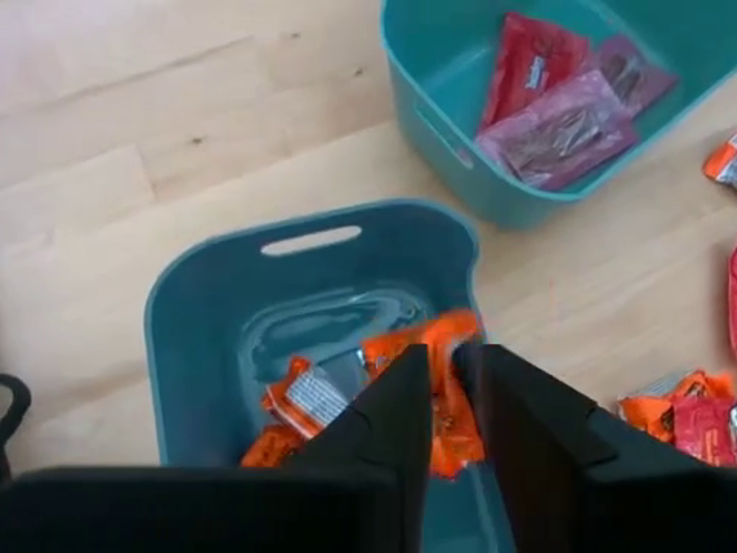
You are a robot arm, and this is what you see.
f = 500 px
Distance from camera: which is greater, the spot at (447, 226) or the spot at (544, 172)? Reply in plain English.
Answer: The spot at (544, 172) sits farther back.
Which is the more distant of the spot at (183, 106) and the spot at (231, 274)? Reply in plain English.
Answer: The spot at (183, 106) is further.
Give me the range from the camera to the spot at (16, 240). Measure in cm. Reply in plain English.
Answer: The spot at (16, 240) sits about 30 centimetres away.
Depth estimate for the spot at (545, 108), please. Measure in cm. Reply in plain English.
Answer: Depth: 30 centimetres.
Find the depth of the spot at (659, 412). Measure in cm. Reply in plain English.
Answer: I'd estimate 25 centimetres.
What is the direct line distance between the spot at (659, 412) and the spot at (16, 240) in cm? Reply in plain English.
Answer: It's about 37 centimetres.
